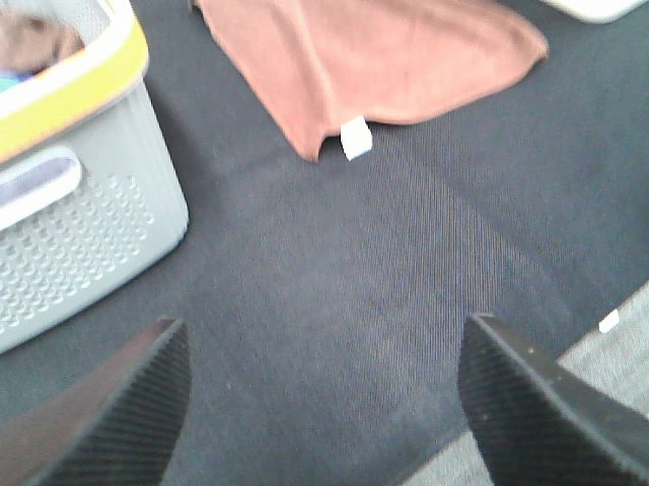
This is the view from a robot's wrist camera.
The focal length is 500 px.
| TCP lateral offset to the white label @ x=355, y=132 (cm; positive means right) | +3.7 |
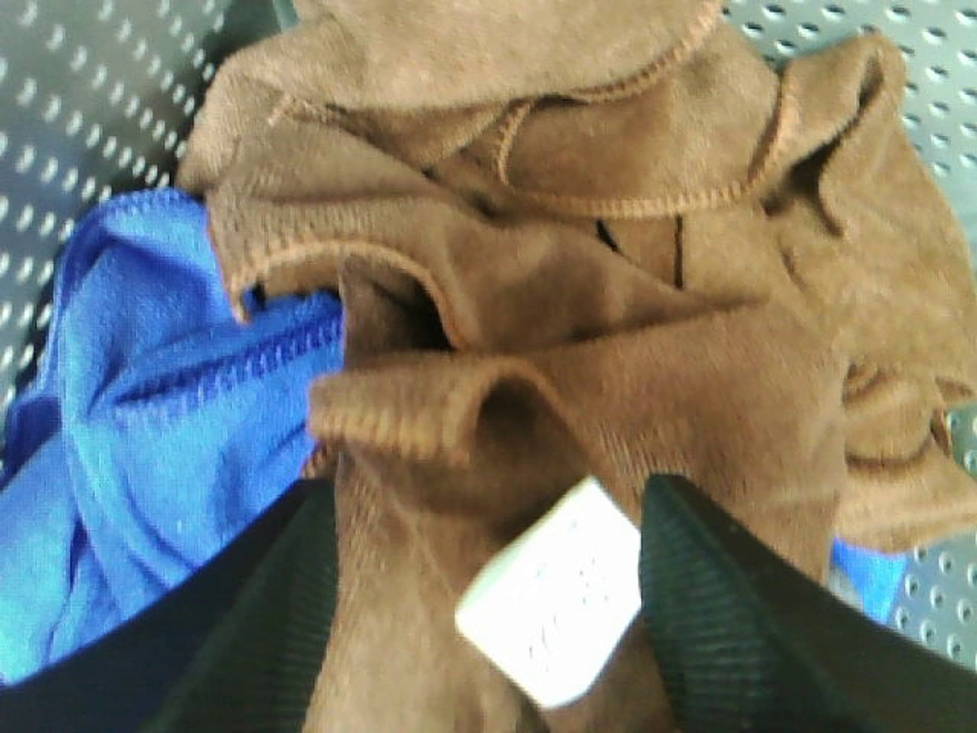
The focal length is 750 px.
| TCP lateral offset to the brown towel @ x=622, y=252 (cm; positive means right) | +3.9 |
